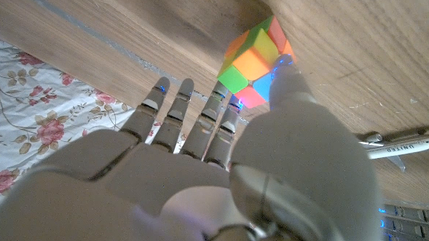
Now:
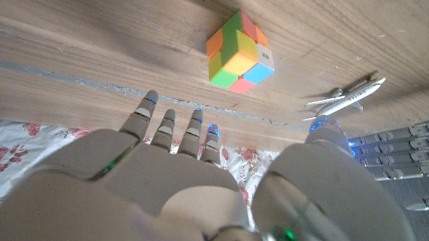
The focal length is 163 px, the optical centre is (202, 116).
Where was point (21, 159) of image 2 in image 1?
[49, 101]
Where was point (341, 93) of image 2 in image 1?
[379, 140]
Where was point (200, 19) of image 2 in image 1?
[229, 2]
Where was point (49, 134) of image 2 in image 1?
[77, 88]
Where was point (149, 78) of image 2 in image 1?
[170, 57]
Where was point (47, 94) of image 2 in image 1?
[82, 48]
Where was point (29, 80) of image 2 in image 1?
[69, 30]
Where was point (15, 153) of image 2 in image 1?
[47, 94]
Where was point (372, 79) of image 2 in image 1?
[426, 134]
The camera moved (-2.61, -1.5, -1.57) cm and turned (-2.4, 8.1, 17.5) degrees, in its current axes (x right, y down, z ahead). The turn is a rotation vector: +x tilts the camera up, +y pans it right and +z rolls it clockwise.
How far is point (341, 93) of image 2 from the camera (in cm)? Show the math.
In image 1: (379, 140)
Lens distortion: small
Without the rotation = (379, 140) rotated by (2.4, -8.1, -17.5) degrees = (334, 86)
Parallax in x = 334 - 341 = -7 px, too small to triangulate
Depth by eye: about 28.4 cm
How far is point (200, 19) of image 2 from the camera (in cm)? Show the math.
In image 1: (229, 2)
Lens distortion: small, but non-square pixels can throw off triangulation
Depth by eye: about 16.6 cm
